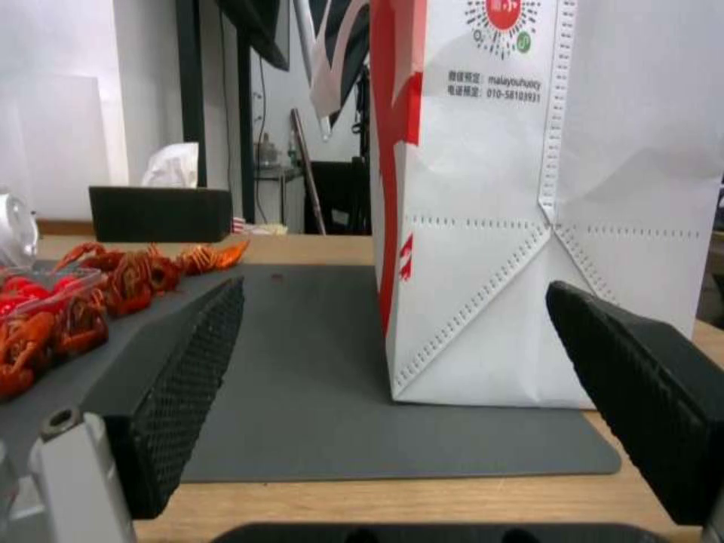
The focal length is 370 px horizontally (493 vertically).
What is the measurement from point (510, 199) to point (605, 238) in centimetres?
6.4

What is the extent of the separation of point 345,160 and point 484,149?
2754mm

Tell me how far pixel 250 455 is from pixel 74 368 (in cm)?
18.6

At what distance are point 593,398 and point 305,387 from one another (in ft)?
0.658

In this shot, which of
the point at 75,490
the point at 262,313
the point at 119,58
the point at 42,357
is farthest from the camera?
the point at 119,58

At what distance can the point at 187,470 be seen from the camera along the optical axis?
19.5cm

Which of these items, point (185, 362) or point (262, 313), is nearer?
point (185, 362)

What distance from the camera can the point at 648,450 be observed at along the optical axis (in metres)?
0.085

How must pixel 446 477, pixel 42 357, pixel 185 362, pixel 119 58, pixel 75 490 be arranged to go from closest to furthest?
pixel 75 490, pixel 185 362, pixel 446 477, pixel 42 357, pixel 119 58

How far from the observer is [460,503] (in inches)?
7.15

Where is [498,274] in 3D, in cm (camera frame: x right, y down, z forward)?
(8.6, 0.2, 23.4)

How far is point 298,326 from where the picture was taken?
368 millimetres

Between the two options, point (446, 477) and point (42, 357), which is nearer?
point (446, 477)

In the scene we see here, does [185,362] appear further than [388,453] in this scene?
No

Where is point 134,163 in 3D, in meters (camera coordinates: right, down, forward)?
(-0.507, -0.179, 0.805)

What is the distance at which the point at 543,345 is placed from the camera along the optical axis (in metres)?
0.242

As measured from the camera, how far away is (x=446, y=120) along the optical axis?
0.218 m

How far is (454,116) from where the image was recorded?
0.716 feet

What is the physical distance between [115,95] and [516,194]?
0.832 meters

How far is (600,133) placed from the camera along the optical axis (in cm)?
22.0

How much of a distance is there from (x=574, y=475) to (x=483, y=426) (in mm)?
53

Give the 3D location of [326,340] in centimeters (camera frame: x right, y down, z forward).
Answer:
(-3.5, 4.8, 34.0)

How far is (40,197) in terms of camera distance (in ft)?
2.439
